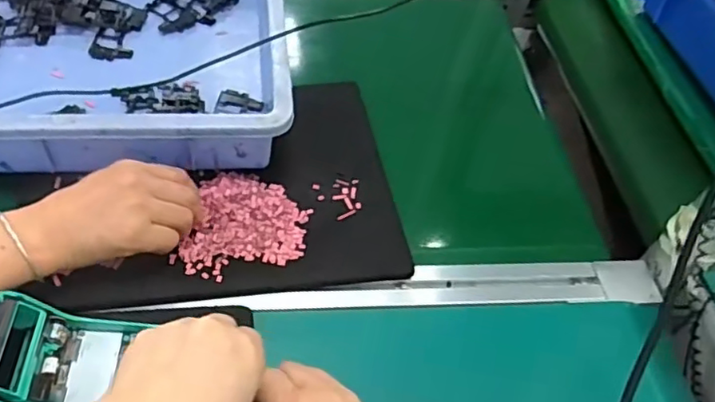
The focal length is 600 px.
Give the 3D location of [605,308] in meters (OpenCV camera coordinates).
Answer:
(0.216, 0.097, 0.560)

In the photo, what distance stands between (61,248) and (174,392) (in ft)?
0.622

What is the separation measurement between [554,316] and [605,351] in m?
0.052

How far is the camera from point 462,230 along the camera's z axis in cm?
113.5

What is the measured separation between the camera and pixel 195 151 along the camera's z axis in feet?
1.733

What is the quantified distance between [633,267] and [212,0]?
0.528 m

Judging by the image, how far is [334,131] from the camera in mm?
609

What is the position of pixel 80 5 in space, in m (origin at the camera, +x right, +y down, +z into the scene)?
(-0.306, -0.213, 0.636)

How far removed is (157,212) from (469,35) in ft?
2.014

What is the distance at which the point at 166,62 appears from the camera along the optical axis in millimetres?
639

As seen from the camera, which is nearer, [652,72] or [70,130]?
[70,130]

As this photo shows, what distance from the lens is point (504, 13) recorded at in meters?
0.817

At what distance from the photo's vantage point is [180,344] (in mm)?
314

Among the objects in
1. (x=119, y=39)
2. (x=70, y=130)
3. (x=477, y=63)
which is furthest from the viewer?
(x=477, y=63)

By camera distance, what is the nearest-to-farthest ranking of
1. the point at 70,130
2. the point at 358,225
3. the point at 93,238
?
1. the point at 93,238
2. the point at 70,130
3. the point at 358,225

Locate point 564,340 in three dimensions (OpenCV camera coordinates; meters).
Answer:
(0.189, 0.131, 0.583)

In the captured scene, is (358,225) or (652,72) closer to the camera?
(358,225)

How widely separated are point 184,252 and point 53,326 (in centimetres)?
12.4

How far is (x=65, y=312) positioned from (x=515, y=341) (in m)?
0.416

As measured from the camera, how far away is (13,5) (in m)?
0.649

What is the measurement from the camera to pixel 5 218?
0.416 m

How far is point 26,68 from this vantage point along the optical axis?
0.603m

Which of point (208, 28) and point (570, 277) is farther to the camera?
point (208, 28)
